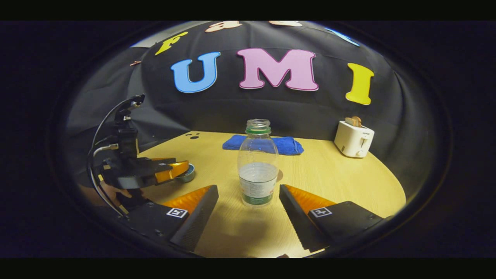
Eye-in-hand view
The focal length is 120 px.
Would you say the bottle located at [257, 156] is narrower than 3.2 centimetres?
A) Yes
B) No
B
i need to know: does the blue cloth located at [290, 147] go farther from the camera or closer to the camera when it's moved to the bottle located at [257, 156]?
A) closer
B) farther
A
